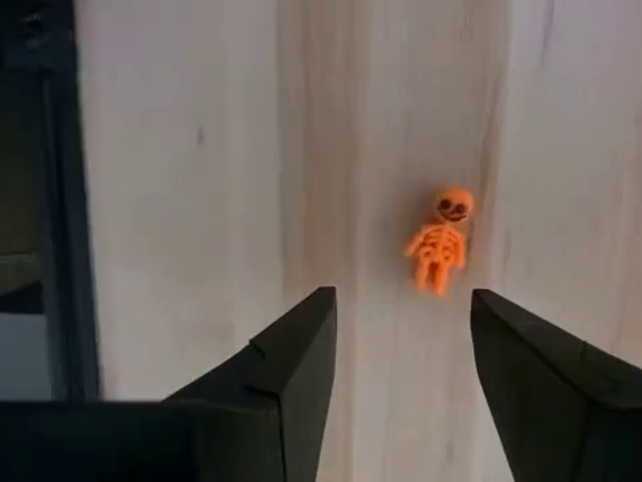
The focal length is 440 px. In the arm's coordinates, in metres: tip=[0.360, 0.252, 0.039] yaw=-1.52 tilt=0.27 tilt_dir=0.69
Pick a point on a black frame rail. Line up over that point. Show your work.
Black frame rail: pixel (60, 202)
Spot straight below the gripper: (420, 283)
Gap right in the image ≈ -0.124 m
Gap up in the image ≈ 0.025 m
Image right, in the arm's axes = (cos(yaw), sin(yaw)) = (cos(-1.52), sin(-1.52)) = (0.051, -0.999)
Image up, in the arm's axes = (-sin(yaw), cos(yaw)) = (0.999, 0.051)
Move = gap right * image right + gap up * image up = -0.124 * (0.051, -0.999) + 0.025 * (0.999, 0.051) = (0.019, 0.125) m
New position = tip + move = (0.360, 0.252) + (0.019, 0.125) = (0.379, 0.377) m
Distance to move = sqrt(0.019^2 + 0.125^2) = 0.126 m
Lined up before the move (within 0.02 m)? 0.126 >= 0.02, so no
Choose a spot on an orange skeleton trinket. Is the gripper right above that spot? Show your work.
Orange skeleton trinket: pixel (440, 243)
Spot straight below the gripper: (420, 283)
Gap right in the image ≈ 0.006 m
Gap up in the image ≈ 0.014 m
Image right, in the arm's axes = (cos(yaw), sin(yaw)) = (cos(-1.52), sin(-1.52)) = (0.051, -0.999)
Image up, in the arm's axes = (-sin(yaw), cos(yaw)) = (0.999, 0.051)
Move = gap right * image right + gap up * image up = 0.006 * (0.051, -0.999) + 0.014 * (0.999, 0.051) = (0.014, -0.005) m
New position = tip + move = (0.360, 0.252) + (0.014, -0.005) = (0.374, 0.247) m
Distance to move = sqrt(0.014^2 + (-0.005)^2) = 0.015 m
Lined up (within 0.02 m)? 0.015 < 0.02, so yes
